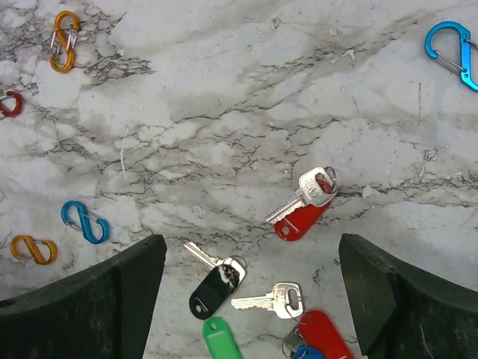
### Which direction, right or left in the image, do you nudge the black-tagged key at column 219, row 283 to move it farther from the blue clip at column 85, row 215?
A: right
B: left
A

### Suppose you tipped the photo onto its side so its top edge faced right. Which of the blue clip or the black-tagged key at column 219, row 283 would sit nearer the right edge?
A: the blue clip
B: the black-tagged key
A

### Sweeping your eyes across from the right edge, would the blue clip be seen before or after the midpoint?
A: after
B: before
A

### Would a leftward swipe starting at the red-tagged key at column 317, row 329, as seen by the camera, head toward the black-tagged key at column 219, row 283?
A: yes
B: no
A

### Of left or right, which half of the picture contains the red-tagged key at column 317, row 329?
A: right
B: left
A

